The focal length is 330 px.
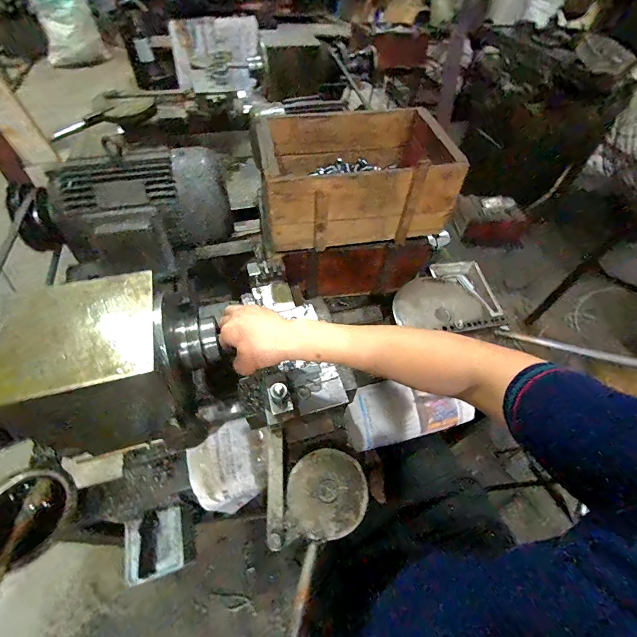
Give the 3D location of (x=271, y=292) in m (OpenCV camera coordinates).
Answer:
(-0.085, -0.047, 0.601)

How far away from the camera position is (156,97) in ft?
3.71

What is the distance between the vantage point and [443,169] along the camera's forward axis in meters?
0.58

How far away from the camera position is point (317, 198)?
576mm

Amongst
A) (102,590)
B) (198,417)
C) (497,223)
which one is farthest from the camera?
(497,223)

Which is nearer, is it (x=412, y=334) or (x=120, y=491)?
(x=412, y=334)

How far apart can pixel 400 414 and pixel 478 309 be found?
252 mm

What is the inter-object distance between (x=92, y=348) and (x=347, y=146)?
0.65 meters

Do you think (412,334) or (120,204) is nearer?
(412,334)

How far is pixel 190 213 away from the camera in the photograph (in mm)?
649

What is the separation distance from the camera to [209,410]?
1.670 feet

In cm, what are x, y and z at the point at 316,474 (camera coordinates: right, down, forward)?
(-0.3, 20.0, 42.5)

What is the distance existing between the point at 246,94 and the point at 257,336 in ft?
3.92

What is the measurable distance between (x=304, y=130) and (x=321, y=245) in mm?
282

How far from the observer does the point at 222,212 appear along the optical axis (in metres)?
0.69

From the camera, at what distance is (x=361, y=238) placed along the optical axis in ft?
2.16

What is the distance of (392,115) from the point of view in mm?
693

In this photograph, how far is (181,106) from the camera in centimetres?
109.9

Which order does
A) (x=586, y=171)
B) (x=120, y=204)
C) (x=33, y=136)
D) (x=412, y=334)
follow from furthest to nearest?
(x=586, y=171) > (x=33, y=136) > (x=120, y=204) > (x=412, y=334)

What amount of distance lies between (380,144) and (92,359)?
2.261 ft

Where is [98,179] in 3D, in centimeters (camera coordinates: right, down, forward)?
(-38.9, -24.5, 58.5)

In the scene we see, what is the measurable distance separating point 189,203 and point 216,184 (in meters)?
0.07

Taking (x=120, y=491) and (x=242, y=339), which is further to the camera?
(x=120, y=491)
